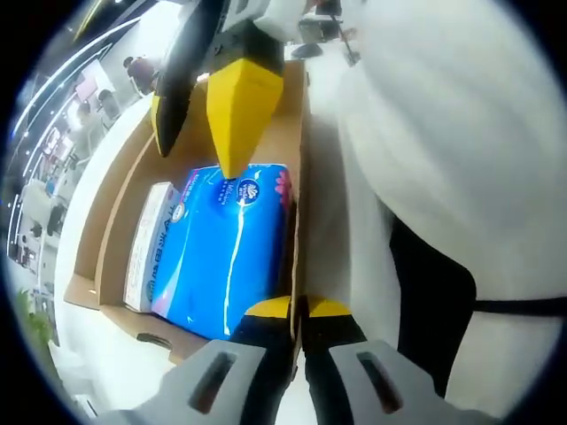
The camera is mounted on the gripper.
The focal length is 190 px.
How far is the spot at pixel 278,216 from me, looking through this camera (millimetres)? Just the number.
124
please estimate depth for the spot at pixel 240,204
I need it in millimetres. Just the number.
124
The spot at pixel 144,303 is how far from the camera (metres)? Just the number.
0.10
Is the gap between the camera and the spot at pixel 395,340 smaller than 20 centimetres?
yes
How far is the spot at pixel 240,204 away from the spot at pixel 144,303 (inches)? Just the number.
5
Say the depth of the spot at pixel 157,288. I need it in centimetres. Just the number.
11
